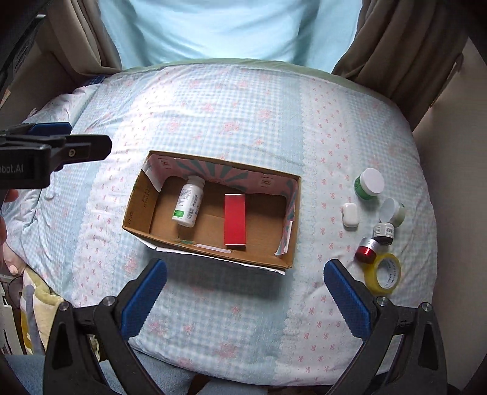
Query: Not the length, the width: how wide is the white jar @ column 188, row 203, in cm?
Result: About 4.9 cm, judging by the image.
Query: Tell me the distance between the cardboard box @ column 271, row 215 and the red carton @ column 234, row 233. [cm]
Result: About 9.7 cm, straight-line.
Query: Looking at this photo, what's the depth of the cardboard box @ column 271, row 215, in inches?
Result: I'd say 15.8 in.
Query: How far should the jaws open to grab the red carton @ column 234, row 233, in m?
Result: 0.040 m wide.
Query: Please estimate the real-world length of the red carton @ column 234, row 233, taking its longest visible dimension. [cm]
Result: 10.3 cm.
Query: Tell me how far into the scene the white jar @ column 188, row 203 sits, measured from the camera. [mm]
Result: Estimated at 366 mm.
